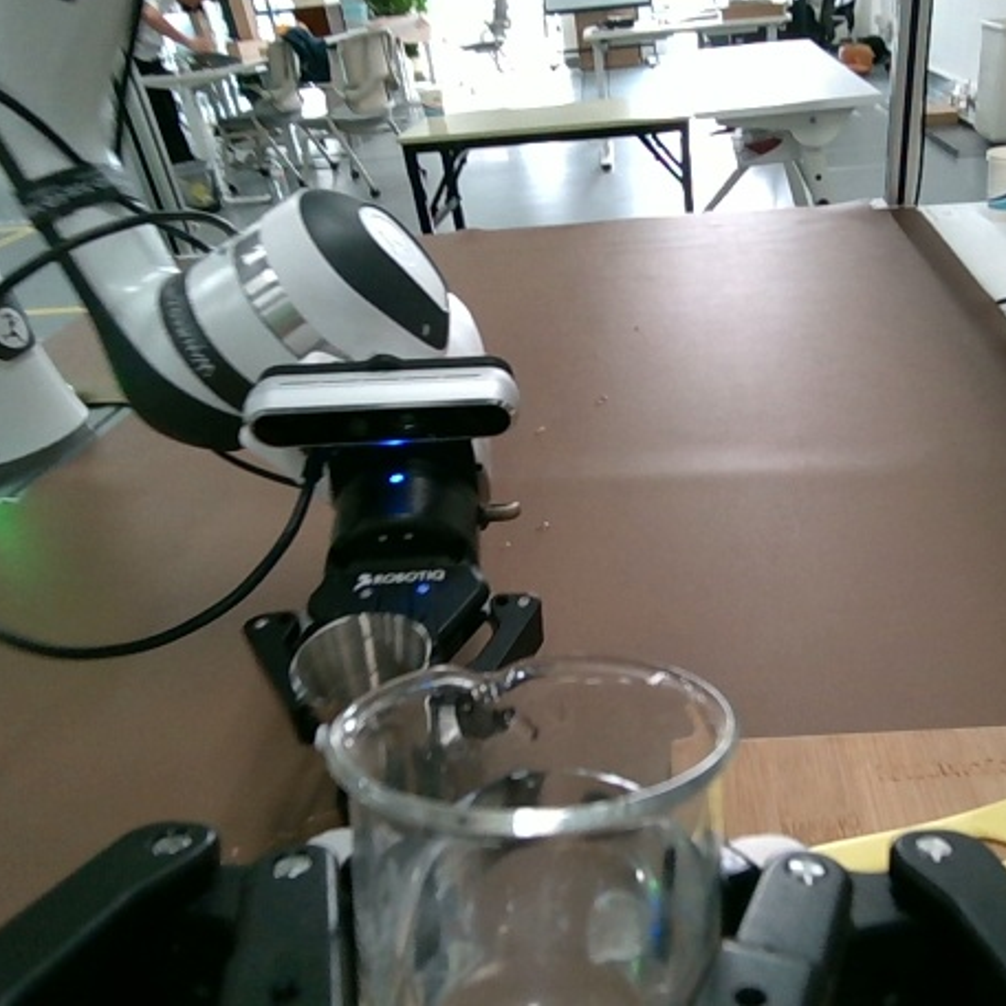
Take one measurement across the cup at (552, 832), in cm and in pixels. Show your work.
Real span ≈ 5.0 cm
Edge pixels: (353, 832), (720, 832)
Span in the image = 720 − 353 = 367 px
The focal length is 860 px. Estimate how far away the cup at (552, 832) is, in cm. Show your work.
Distance = focal length × real span / span in the image = 860 × 5.0 / 367 = 11.7 cm
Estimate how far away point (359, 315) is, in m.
0.349
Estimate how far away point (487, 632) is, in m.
0.342
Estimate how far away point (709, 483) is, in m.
0.675
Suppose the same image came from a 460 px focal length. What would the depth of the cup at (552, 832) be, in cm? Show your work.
Distance = focal length × real span / span in the image = 460 × 5.0 / 367 = 6.3 cm
